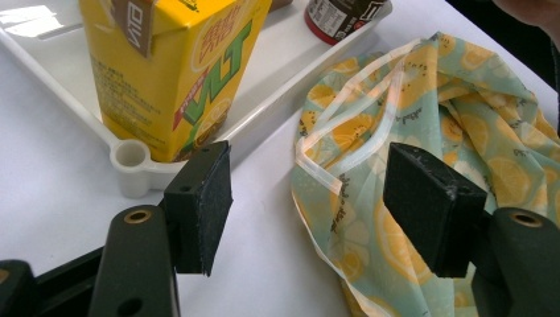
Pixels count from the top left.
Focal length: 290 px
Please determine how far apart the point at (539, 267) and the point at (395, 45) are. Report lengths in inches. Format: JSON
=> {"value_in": 13.6}
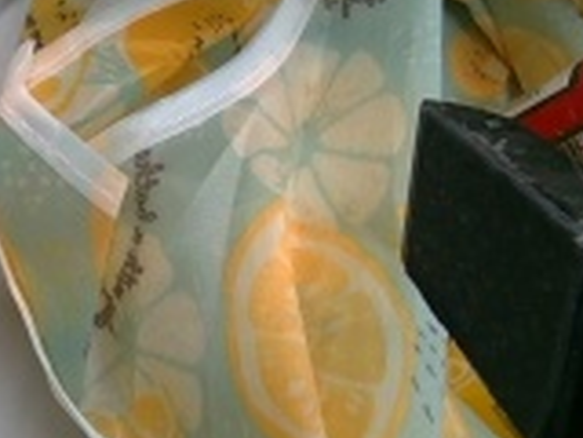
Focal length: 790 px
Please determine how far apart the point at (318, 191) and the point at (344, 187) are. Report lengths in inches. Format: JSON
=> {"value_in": 0.2}
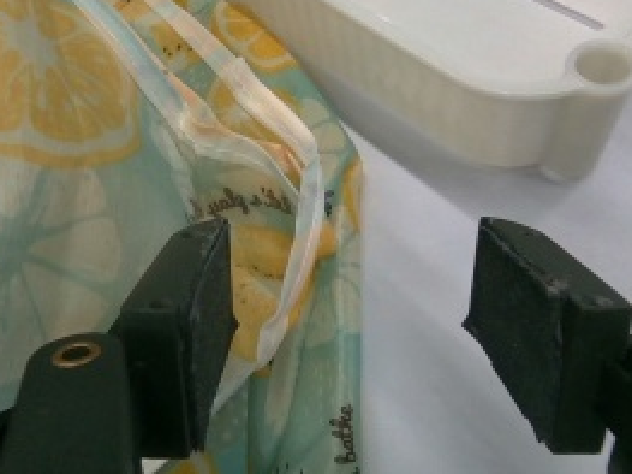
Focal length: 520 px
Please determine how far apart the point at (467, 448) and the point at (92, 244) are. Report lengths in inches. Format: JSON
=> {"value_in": 3.8}
